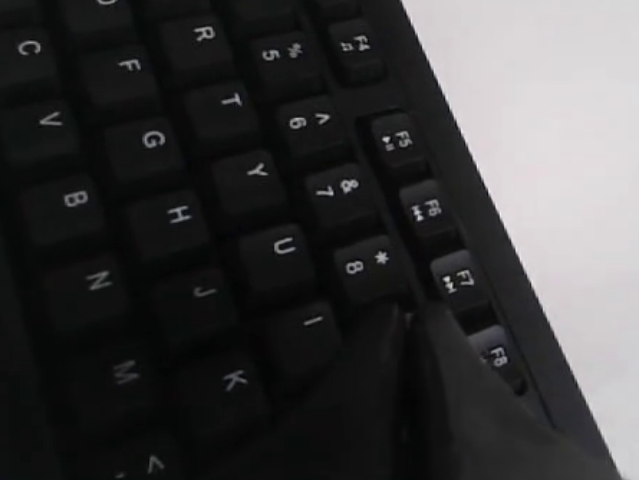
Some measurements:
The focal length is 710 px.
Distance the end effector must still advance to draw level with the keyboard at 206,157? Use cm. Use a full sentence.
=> The keyboard at 206,157 lies ahead of the gripper tips, along the gripper axis, by 5.5 cm.
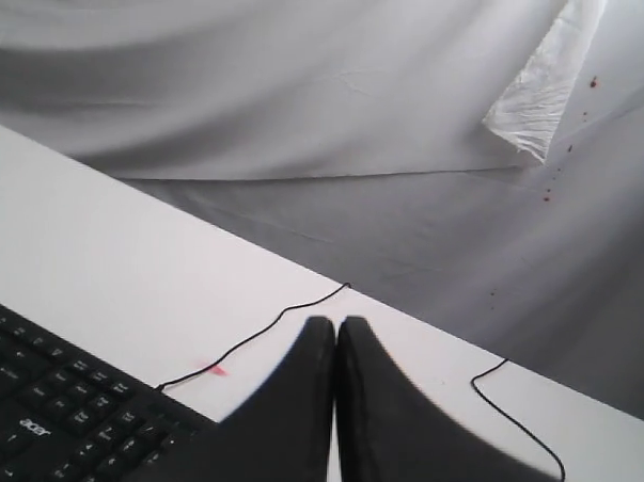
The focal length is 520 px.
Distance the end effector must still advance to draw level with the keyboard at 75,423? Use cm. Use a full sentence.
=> The keyboard at 75,423 lies ahead of the gripper tips, along the gripper axis, by 19.2 cm.
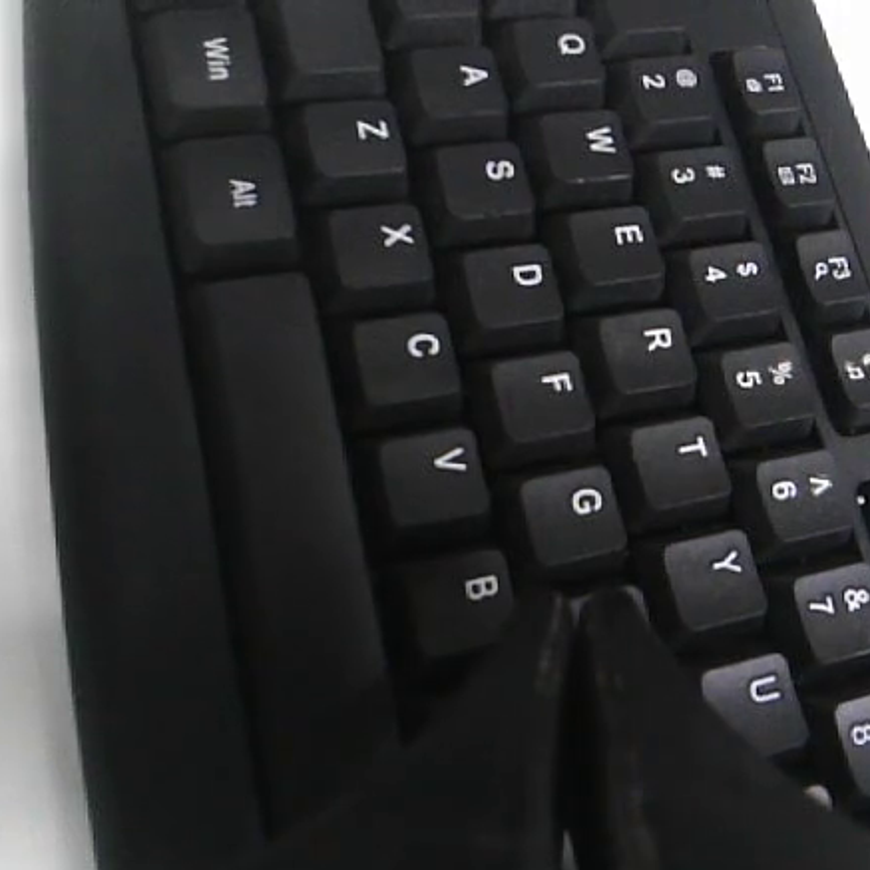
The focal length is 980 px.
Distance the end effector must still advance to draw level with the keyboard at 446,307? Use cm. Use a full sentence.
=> The keyboard at 446,307 lies ahead of the gripper tips, along the gripper axis, by 5.0 cm.
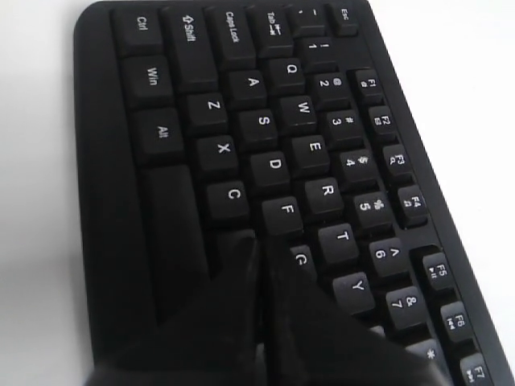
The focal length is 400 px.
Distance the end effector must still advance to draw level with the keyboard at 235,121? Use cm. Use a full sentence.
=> The keyboard at 235,121 lies ahead of the gripper tips, along the gripper axis, by 5.6 cm.
